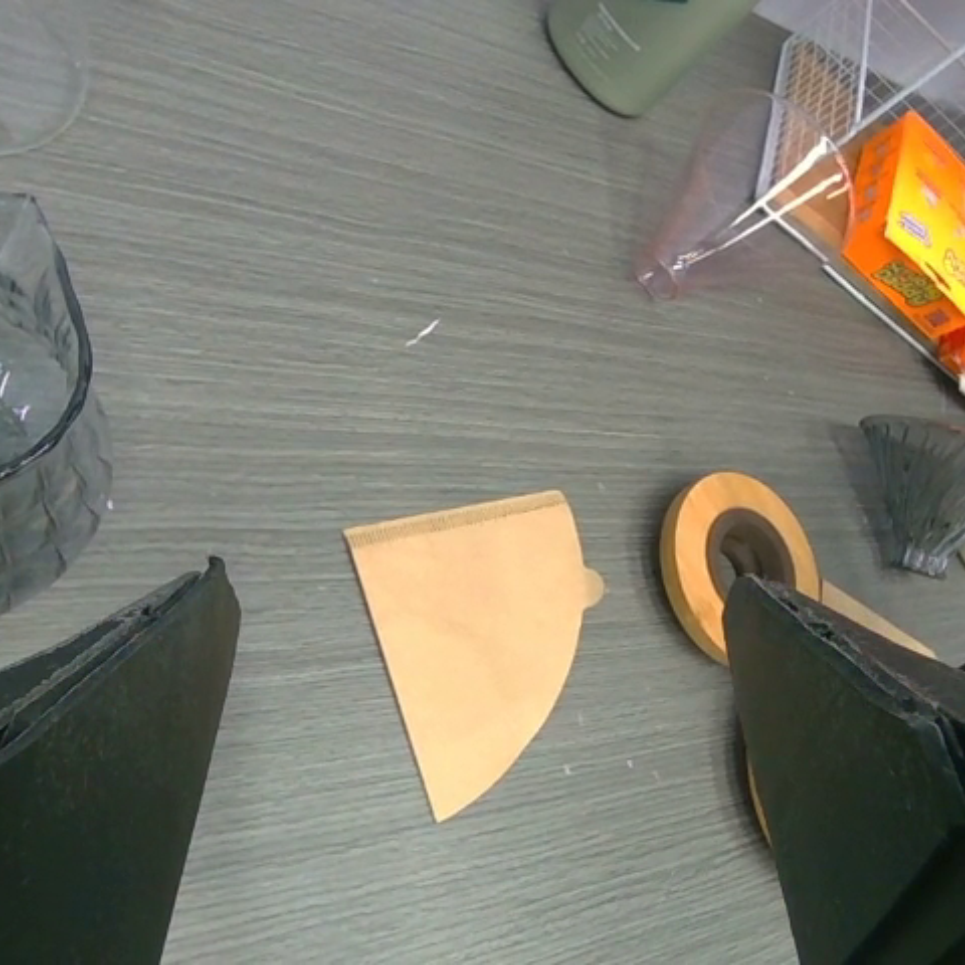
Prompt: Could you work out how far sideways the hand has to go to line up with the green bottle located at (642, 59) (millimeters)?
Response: 84mm right

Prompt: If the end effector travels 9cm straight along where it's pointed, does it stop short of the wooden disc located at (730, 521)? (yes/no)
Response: Yes

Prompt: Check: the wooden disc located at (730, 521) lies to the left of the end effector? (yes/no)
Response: No

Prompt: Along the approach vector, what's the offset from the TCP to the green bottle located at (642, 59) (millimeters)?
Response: Approx. 419mm

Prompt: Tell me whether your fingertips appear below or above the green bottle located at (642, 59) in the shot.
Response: Below

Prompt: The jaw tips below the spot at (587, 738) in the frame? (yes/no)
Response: No

